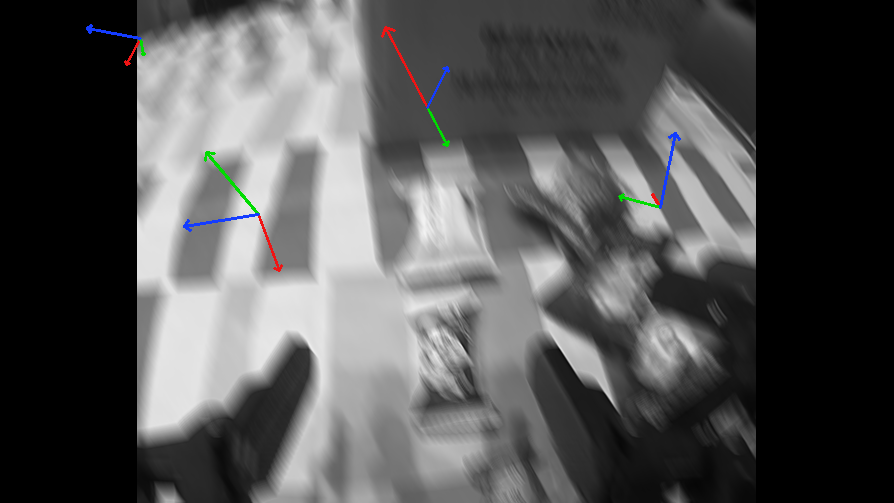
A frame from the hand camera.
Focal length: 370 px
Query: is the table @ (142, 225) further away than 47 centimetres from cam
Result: No.
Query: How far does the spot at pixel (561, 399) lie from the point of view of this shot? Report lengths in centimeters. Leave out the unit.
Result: 9.0
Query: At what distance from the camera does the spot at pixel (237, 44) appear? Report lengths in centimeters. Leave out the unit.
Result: 39.2
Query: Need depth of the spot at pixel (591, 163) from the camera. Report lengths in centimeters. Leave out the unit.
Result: 22.8
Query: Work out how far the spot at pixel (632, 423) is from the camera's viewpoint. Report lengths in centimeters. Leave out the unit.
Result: 7.3
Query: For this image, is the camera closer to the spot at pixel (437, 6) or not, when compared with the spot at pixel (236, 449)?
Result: No.
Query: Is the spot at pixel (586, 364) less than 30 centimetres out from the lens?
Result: Yes.
